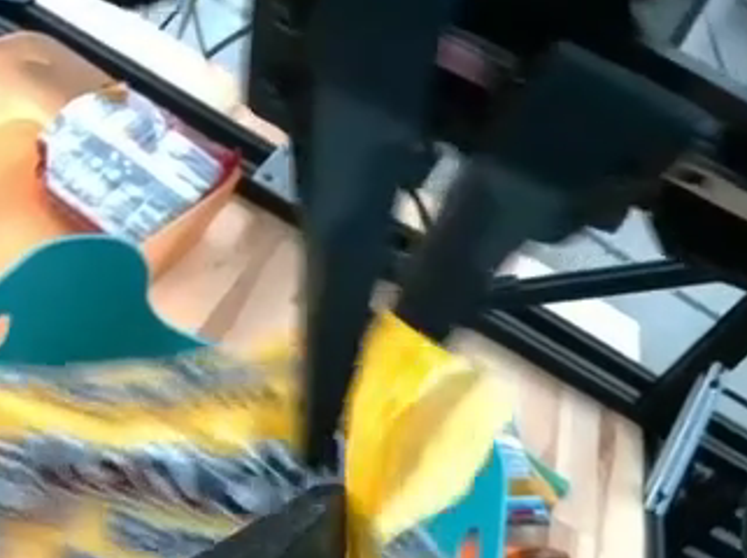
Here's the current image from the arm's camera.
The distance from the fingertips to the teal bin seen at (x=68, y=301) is 0.377 metres.
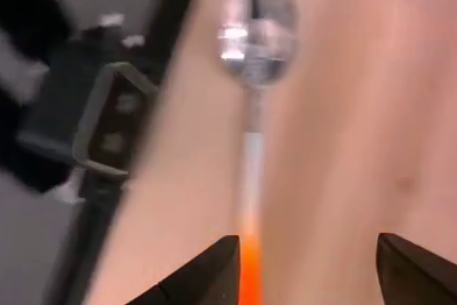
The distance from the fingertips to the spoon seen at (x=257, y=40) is 0.135 metres.
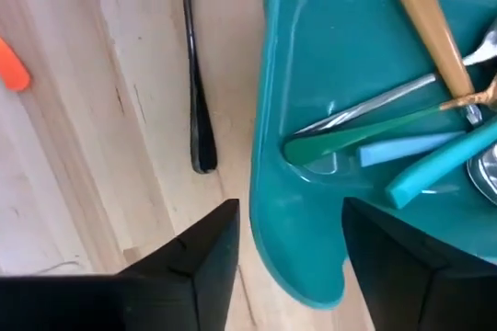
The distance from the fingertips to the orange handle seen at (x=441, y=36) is 0.169 metres.
